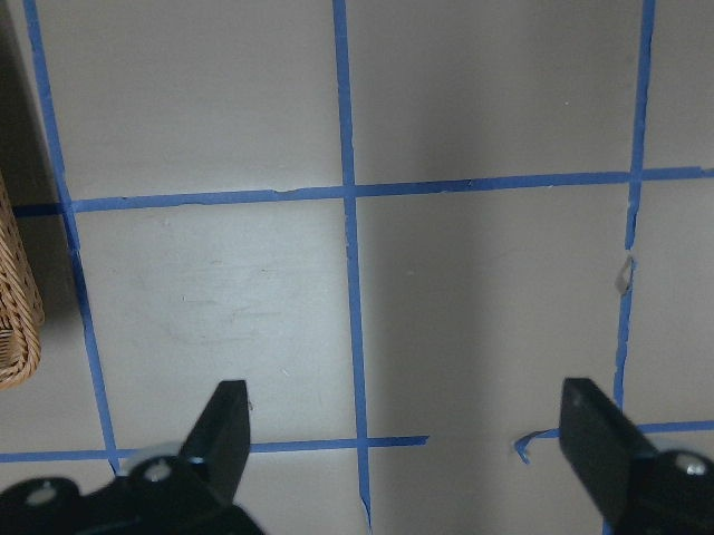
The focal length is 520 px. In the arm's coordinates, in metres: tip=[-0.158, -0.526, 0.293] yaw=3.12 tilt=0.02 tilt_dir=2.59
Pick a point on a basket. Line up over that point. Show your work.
Basket: at (20, 303)
Spot straight below the gripper: (380, 237)
Gap right in the image: about -0.275 m
Gap up in the image: about -0.036 m
Image right, in the arm's axes = (cos(yaw), sin(yaw)) = (cos(3.12), sin(3.12)) = (-1.000, 0.022)
Image up, in the arm's axes = (-sin(yaw), cos(yaw)) = (-0.022, -1.000)
Move = gap right * image right + gap up * image up = -0.275 * (-1.000, 0.022) + (-0.036) * (-0.022, -1.000) = (0.276, 0.030) m
Goal = tip + move = (-0.158, -0.526) + (0.276, 0.030) = (0.118, -0.496) m
Length of the move = sqrt(0.276^2 + 0.030^2) = 0.278 m
Lined up before moving (within 0.02 m)? 0.278 >= 0.02, so no
